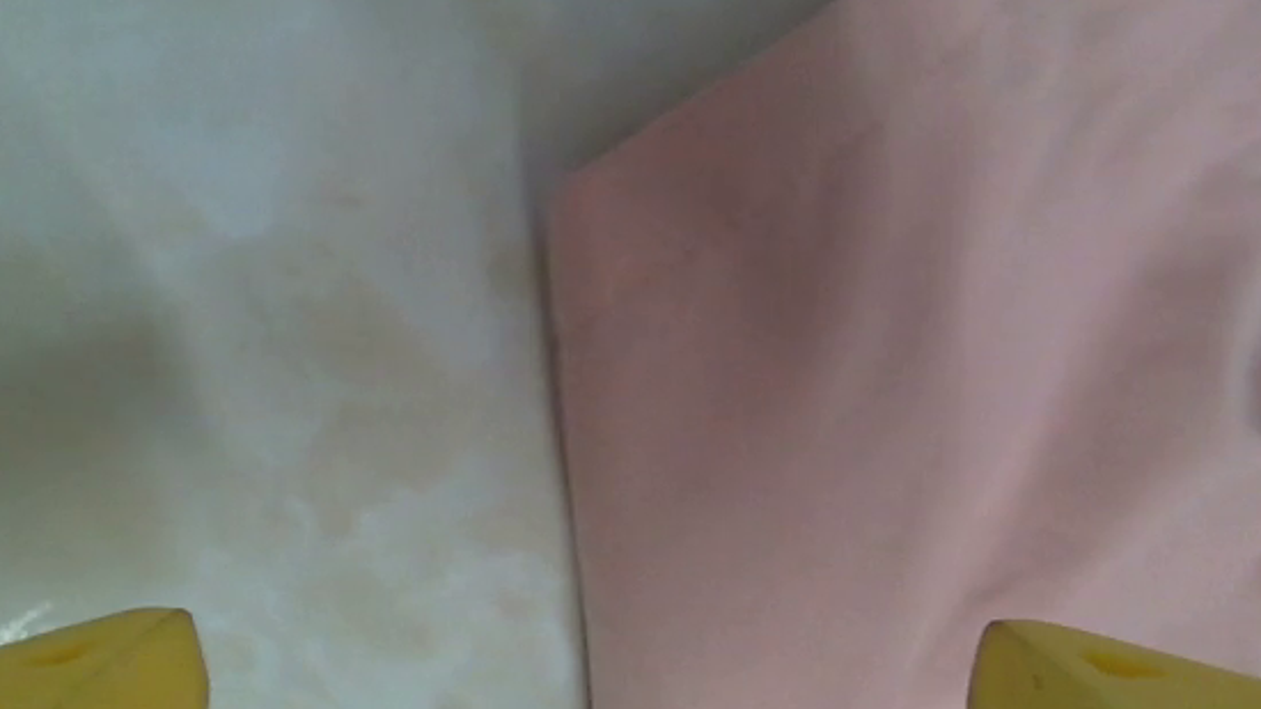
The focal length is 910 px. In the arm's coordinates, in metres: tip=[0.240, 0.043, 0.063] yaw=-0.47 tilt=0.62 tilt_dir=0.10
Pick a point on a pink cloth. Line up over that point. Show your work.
Pink cloth: at (941, 317)
Going straight down, the gripper lands at: (422, 523)
Gap right in the image ≈ 0.107 m
Gap up in the image ≈ 0.025 m
Image right, in the arm's axes = (cos(yaw), sin(yaw)) = (cos(-0.47), sin(-0.47)) = (0.892, -0.453)
Image up, in the arm's axes = (-sin(yaw), cos(yaw)) = (0.453, 0.892)
Move = gap right × image right + gap up × image up = 0.107 × (0.892, -0.453) + 0.025 × (0.453, 0.892) = (0.107, -0.026) m
New position = tip + move = (0.240, 0.043) + (0.107, -0.026) = (0.347, 0.017) m
Length of the move = √(0.107² + (-0.026)²) = 0.110 m
Already lined up (within 0.02 m)? 0.110 ≥ 0.02, so no
